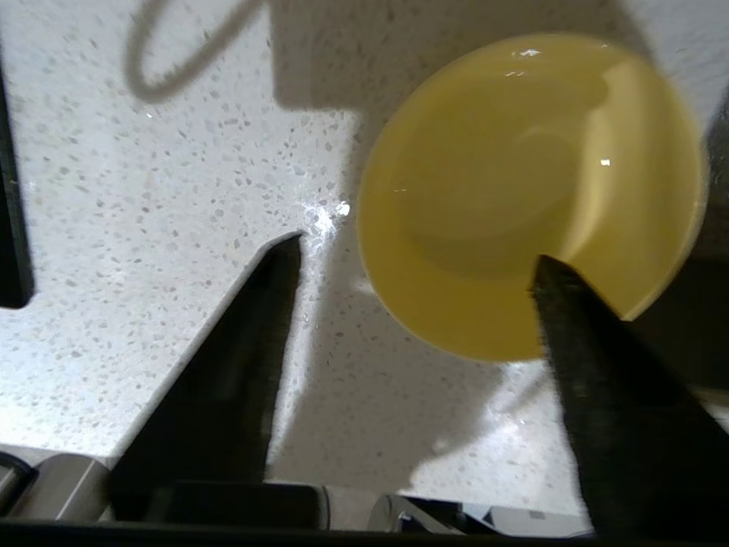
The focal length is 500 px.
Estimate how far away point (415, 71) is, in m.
0.208
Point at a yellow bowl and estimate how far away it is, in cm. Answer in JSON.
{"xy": [530, 190], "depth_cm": 21.6}
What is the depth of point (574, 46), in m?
0.179
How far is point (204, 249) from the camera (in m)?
0.237
